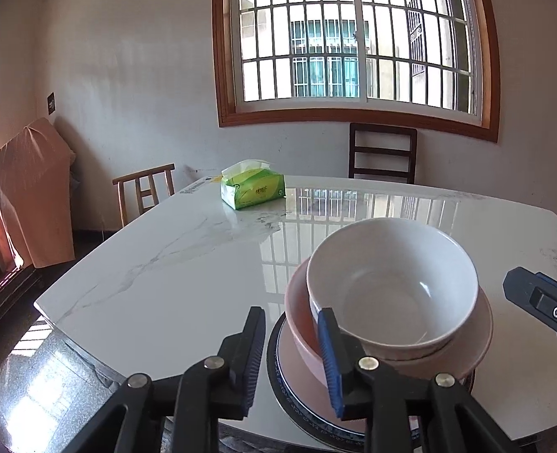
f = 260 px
- How far back from the lens is the marble table located at (177, 274)? Answer in centimeters. A rough figure will do. Just the number. (Use unknown if it's out of view.)
= 36
- Based on this photo, what's the distance between the white bowl located at (392, 283) and pixel (449, 302)? Answer in centimeters. A rough figure will do. Just the number. (Use unknown if it's out of view.)
= 5
- Depth to the pink bowl located at (300, 324), please. Answer in centimeters. A rough figure will do. Just the number. (Use unknown if it's out of view.)
= 14
- Please tell me the depth of pixel (471, 86) as seen from the camera. Answer in centimeters. A rough figure will do. Just the number.
= 98
